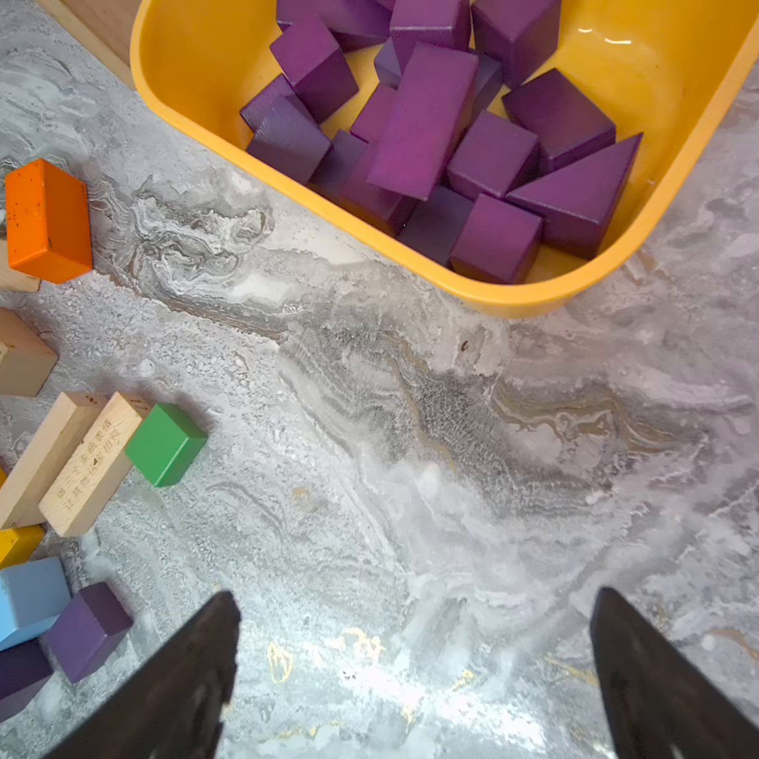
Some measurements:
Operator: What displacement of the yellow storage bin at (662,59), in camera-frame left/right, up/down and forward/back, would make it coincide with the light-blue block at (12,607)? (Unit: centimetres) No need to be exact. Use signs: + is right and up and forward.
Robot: [-31, -24, +2]
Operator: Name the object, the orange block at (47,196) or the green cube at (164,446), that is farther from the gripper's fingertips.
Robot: orange block
